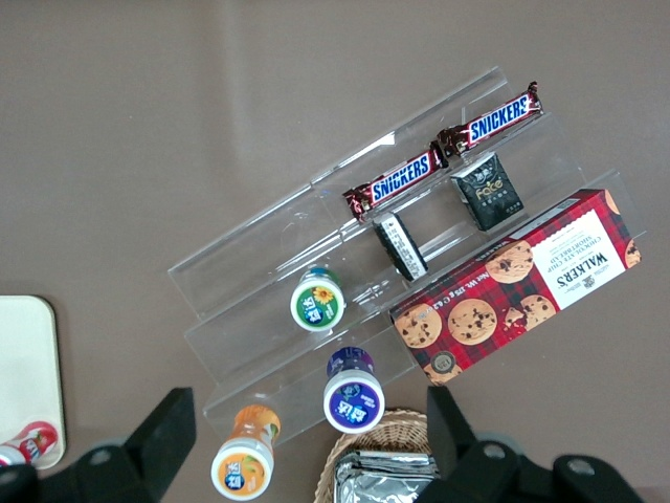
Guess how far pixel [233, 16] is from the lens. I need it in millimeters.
546
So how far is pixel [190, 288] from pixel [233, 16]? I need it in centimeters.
37
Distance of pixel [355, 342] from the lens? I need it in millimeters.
520
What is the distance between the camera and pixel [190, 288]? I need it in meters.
0.59
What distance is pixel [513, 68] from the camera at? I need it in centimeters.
56
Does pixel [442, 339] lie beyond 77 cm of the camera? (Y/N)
N.
